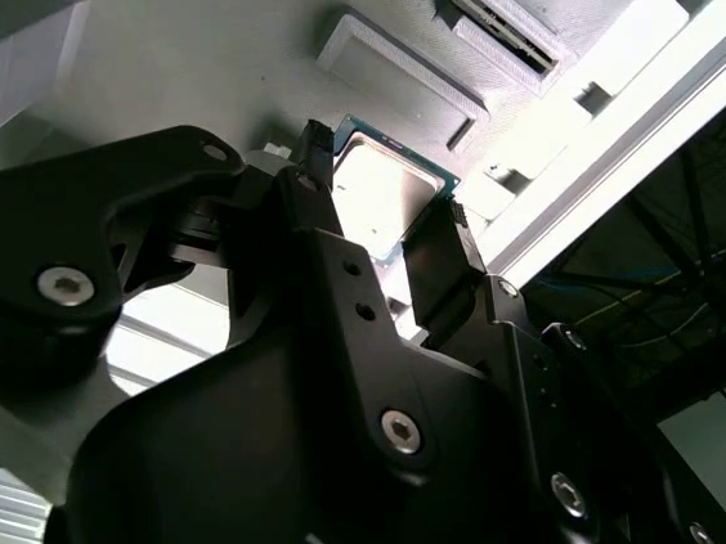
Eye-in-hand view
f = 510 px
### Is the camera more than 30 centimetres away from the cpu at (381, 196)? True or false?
false

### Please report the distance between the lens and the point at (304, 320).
around 8.6 centimetres

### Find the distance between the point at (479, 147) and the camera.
around 19.0 centimetres

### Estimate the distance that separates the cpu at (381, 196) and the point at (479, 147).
around 5.7 centimetres

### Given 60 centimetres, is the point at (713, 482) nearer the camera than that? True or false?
false

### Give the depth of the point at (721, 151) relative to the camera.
around 111.7 centimetres

